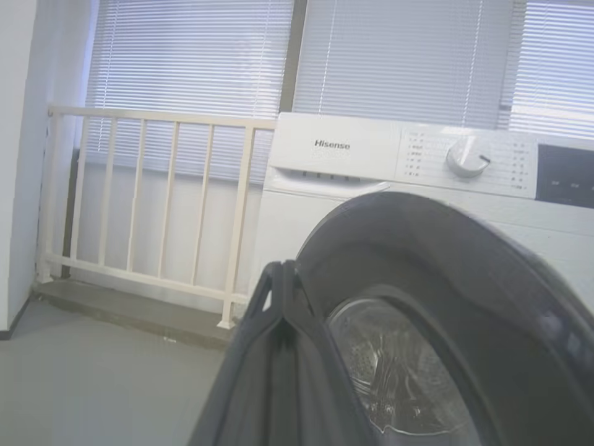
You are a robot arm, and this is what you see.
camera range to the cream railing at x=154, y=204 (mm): 1334
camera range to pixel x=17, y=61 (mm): 1018
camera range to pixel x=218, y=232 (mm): 1295
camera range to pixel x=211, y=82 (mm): 1309
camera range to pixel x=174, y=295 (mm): 1414
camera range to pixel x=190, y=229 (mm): 1312
